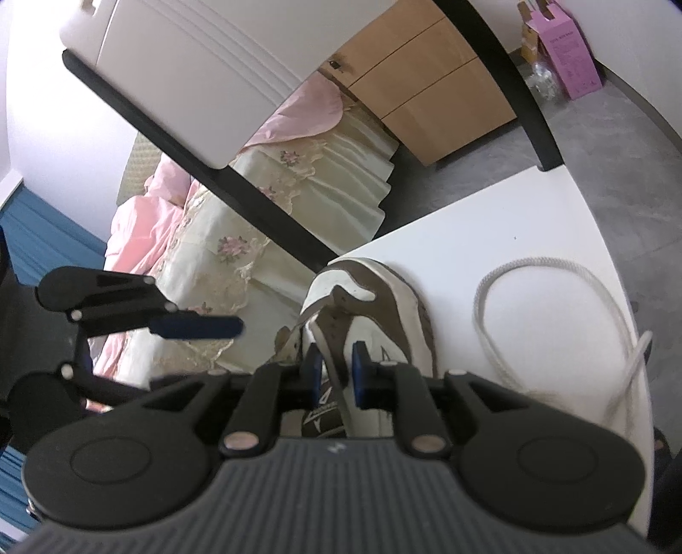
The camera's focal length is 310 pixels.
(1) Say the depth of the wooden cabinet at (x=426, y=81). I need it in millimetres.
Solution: It's 758 millimetres away.
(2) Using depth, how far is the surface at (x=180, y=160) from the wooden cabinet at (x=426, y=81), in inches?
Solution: Best guess: 29.1 inches.
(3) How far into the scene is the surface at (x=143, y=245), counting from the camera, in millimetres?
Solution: About 767 millimetres from the camera.
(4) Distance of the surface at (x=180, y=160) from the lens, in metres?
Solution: I'd say 0.336 metres.
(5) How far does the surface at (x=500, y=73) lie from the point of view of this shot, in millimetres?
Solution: Close to 178 millimetres.
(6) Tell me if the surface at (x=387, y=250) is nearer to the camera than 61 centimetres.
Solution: yes
